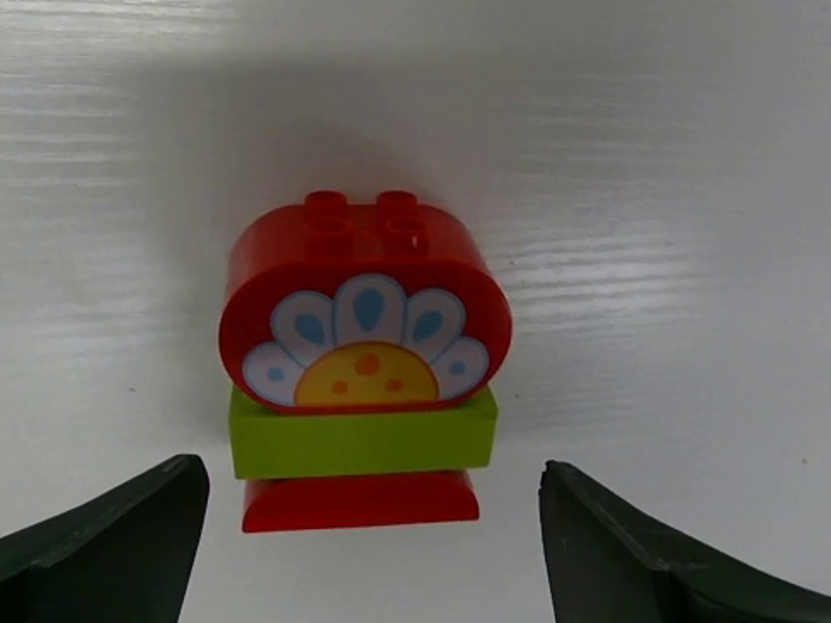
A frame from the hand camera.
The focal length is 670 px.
Exercise: find the lateral displacement from the fingertips to the lime green lego at (276,445). I need it in millimeters. Answer: 21 mm to the left
Give the along-axis distance from the fingertip plane to the lime green lego at (276,445). I need it in millimeters. Answer: 9 mm
